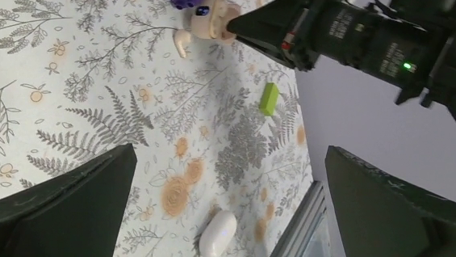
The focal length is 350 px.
### Is the floral cloth at (42, 76) left or right of the robot hand?
Left

### Robot self-check: advance 5 centimetres in gripper direction; still short of the floral cloth at (42, 76)?
Yep

